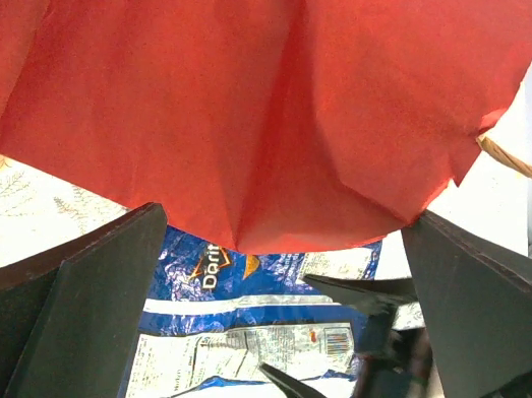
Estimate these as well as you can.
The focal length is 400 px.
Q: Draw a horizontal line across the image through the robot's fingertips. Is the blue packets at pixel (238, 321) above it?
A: No
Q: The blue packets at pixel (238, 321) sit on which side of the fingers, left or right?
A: Left
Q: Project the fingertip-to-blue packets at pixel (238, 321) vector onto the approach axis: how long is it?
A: 5 centimetres
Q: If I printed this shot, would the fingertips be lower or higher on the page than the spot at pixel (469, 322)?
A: Higher
